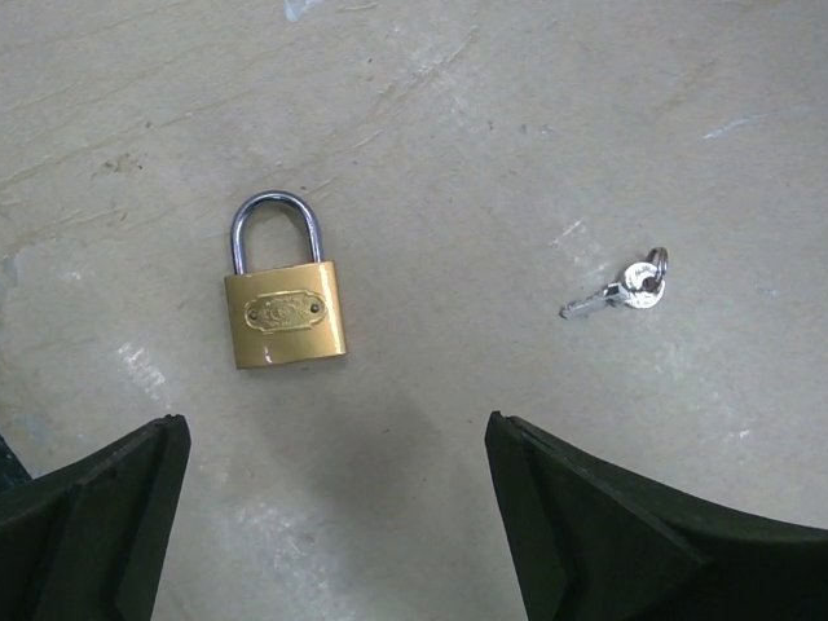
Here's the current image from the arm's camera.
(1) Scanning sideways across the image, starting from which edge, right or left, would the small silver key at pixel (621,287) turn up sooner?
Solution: right
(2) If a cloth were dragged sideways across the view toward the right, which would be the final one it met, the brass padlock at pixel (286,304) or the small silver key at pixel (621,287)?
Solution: the small silver key
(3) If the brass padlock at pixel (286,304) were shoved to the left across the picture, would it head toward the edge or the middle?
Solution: the edge
